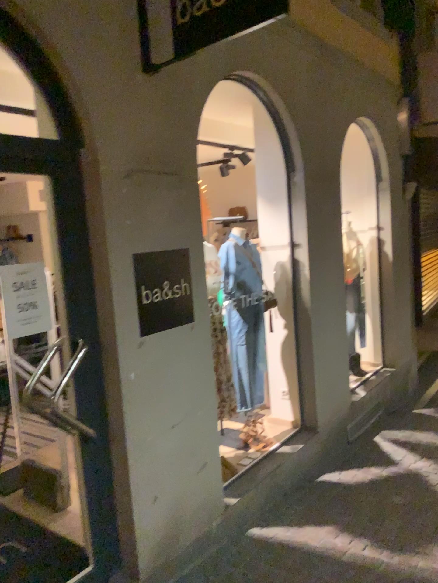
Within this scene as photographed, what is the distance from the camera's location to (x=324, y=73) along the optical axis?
12.8ft

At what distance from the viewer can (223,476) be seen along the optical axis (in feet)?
10.6

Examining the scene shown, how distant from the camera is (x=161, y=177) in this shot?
244cm

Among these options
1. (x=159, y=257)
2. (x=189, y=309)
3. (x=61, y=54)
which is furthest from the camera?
(x=189, y=309)

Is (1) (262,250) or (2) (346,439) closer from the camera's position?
(1) (262,250)

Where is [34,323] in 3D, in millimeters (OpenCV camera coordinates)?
(-777, 162, 2049)

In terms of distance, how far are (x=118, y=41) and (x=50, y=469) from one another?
9.74ft

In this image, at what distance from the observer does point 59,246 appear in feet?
7.07

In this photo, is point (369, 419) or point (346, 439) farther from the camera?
point (369, 419)

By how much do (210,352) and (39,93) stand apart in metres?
1.64

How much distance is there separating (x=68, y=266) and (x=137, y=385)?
639 mm

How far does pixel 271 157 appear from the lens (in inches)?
147

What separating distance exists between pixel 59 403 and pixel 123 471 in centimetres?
49

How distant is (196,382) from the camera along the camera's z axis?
105 inches

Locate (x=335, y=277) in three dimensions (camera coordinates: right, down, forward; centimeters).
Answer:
(97, -6, 403)

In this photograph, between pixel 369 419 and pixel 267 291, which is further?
pixel 369 419

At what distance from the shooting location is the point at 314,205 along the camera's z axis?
3.83 metres

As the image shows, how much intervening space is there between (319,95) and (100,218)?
2485 millimetres

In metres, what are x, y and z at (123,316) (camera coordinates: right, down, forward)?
(-0.43, 0.14, 2.22)

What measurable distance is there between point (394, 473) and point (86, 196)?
300cm

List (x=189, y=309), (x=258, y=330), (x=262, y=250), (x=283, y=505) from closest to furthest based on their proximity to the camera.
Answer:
(x=189, y=309), (x=283, y=505), (x=258, y=330), (x=262, y=250)

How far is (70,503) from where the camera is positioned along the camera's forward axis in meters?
2.95

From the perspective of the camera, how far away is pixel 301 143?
364 centimetres
